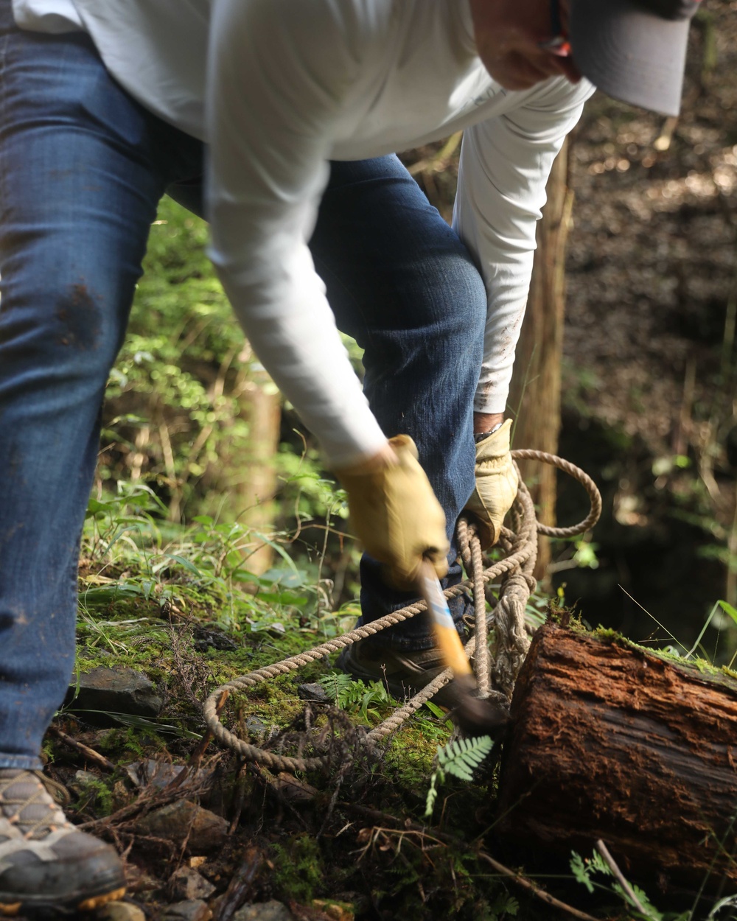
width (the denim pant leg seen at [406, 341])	0.18 m
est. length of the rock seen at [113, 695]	0.14 m
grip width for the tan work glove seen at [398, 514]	0.11 m
